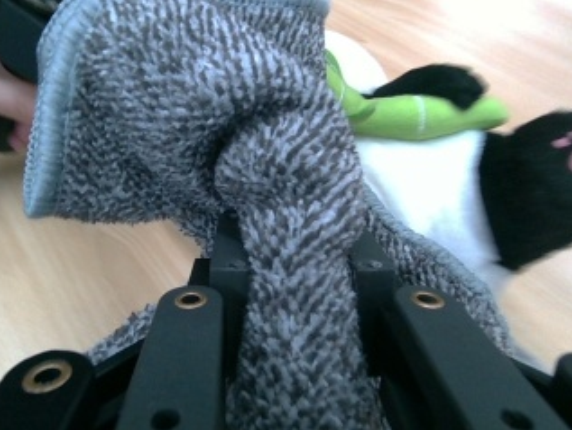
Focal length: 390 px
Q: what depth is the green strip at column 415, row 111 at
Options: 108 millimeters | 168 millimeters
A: 168 millimeters
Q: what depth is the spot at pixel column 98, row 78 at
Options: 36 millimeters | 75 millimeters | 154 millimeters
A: 75 millimeters
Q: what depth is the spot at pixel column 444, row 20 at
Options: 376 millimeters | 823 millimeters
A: 376 millimeters
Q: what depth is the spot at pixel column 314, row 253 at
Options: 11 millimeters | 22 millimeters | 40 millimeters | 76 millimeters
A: 76 millimeters
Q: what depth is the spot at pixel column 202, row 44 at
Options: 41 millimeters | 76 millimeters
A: 76 millimeters
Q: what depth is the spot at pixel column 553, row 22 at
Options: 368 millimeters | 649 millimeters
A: 368 millimeters
